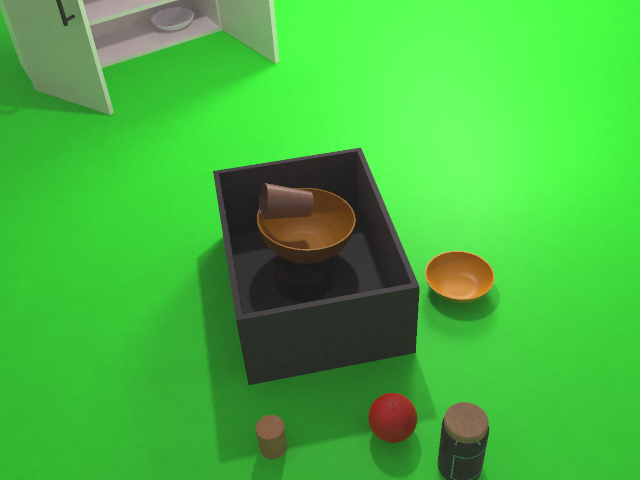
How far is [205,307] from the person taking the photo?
1.418 meters

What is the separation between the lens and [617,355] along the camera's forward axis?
1.285 meters

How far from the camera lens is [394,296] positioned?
1200mm

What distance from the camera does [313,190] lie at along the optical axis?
1470 mm

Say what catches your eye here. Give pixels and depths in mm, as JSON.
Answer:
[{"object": "bowl", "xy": [311, 230], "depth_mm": 1479}, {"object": "jar", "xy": [463, 442], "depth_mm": 1043}]

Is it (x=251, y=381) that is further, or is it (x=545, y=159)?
(x=545, y=159)

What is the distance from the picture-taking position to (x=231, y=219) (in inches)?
60.29

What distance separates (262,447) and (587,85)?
1325mm

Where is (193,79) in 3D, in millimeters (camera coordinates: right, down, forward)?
(-352, -447, 2054)

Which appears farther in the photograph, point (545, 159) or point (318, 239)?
point (545, 159)

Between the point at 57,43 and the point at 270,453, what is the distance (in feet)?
4.063

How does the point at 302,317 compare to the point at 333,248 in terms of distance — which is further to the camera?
the point at 333,248

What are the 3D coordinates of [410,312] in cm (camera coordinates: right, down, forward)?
(15.1, 12.1, 123.5)

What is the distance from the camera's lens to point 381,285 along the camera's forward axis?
1433 millimetres

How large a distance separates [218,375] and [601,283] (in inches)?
29.23

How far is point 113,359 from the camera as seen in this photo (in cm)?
133.5

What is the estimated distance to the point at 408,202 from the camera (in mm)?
1617

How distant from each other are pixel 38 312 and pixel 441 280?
78.4 cm
